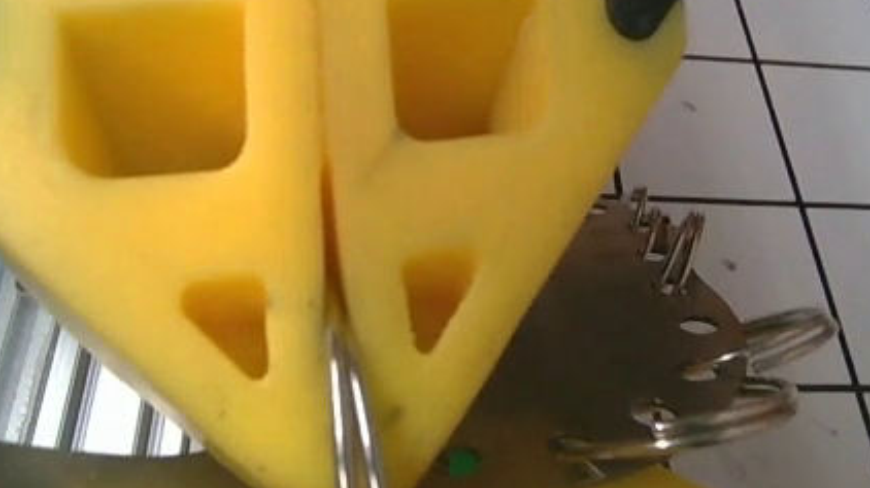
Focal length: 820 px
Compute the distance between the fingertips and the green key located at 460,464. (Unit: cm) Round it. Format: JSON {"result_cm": 2}
